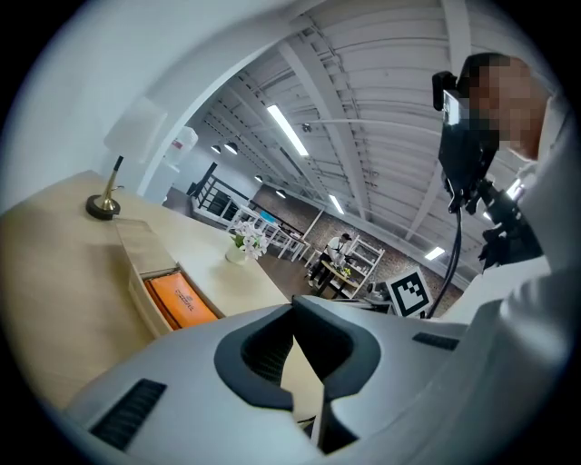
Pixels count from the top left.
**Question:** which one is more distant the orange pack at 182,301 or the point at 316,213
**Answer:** The point at 316,213.

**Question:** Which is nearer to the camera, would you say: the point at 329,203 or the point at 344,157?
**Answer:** The point at 344,157.

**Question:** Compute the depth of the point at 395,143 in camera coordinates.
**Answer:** 1.6m.

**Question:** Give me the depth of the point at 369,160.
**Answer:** 2.3m.

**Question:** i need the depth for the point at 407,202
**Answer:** 2.6m.

